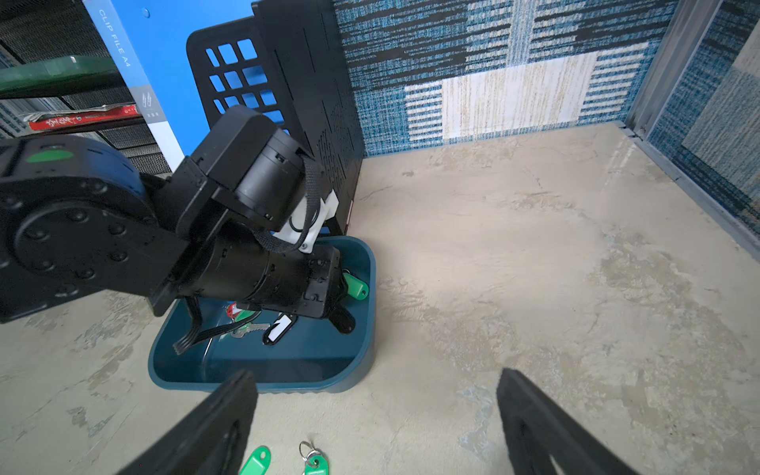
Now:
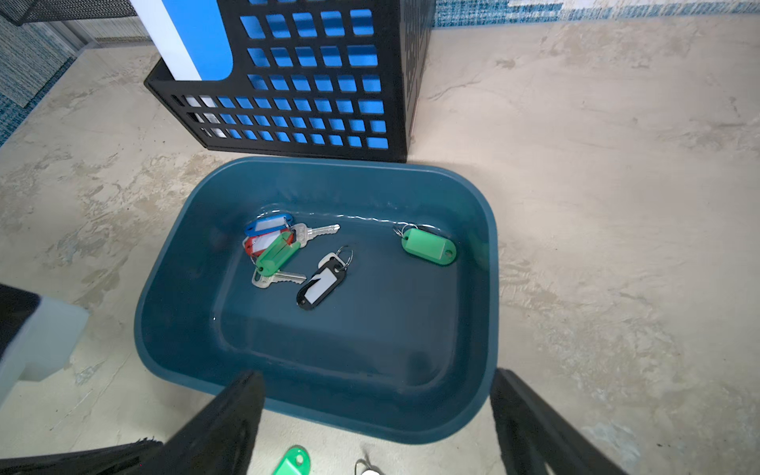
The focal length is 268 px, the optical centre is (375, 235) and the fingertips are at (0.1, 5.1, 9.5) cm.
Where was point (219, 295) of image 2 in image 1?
[207, 349]
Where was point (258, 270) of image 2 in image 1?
[235, 326]
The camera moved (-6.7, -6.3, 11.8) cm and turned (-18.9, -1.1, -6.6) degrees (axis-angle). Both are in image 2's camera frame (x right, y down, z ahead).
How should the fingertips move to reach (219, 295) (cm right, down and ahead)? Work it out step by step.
Same point in image 1: (207, 349)
Lens distortion: small, but non-square pixels can throw off triangulation
Estimated depth: about 25.7 cm
Right of the camera: about -15.0 cm
Down from the camera: about 5.5 cm
From the fingertips = (right, down, depth) - fingertips = (-15.0, 5.5, 25.7) - (0.1, 5.1, 9.5) = (-15.1, 0.4, 16.2) cm
Between the fingers? no
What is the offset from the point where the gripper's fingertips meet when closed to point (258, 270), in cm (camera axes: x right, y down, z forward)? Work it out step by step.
Same point in image 1: (235, 326)
Lens distortion: small, but non-square pixels can throw off triangulation
Estimated depth: about 25.7 cm
Right of the camera: about -11.3 cm
Down from the camera: about 3.2 cm
From the fingertips = (right, down, depth) - fingertips = (-11.3, 3.2, 25.7) - (0.1, 5.1, 9.5) = (-11.4, -1.9, 16.2) cm
Between the fingers? no
